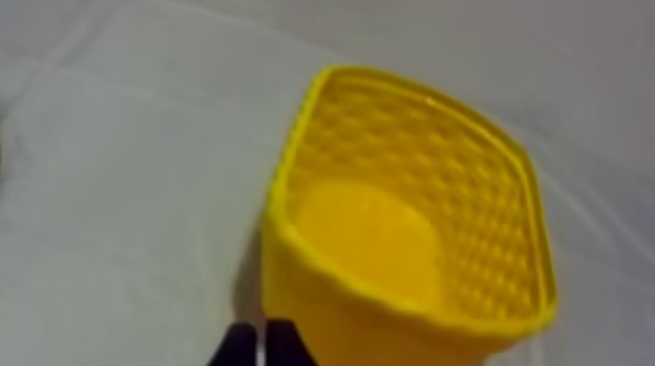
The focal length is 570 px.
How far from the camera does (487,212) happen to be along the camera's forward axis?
428 mm

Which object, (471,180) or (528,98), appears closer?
(471,180)

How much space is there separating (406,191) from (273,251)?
0.209 m

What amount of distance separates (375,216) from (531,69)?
31.9cm

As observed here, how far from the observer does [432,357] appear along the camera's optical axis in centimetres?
29.4

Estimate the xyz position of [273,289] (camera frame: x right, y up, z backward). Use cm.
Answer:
(-3.0, -5.9, -30.9)

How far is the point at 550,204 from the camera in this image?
56.7 cm

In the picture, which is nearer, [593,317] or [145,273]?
[145,273]

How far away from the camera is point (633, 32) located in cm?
59.8

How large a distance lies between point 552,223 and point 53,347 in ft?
1.534

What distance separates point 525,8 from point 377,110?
288 millimetres

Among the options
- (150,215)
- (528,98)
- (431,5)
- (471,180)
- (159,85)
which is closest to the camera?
(150,215)

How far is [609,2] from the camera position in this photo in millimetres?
582

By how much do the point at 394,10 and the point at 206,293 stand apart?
1.317ft

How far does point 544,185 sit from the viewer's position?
59.0 cm

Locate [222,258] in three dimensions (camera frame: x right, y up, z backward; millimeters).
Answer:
(-72, -52, -382)

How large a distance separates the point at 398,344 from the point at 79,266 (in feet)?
0.675

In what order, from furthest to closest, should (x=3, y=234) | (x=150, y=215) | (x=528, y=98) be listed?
1. (x=528, y=98)
2. (x=150, y=215)
3. (x=3, y=234)

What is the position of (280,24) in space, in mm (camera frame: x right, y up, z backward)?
(-52, 182, -630)

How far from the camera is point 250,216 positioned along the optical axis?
41.8cm

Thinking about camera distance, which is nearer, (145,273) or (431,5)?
(145,273)

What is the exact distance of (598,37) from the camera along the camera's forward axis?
607mm

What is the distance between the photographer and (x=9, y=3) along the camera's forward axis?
0.518 meters
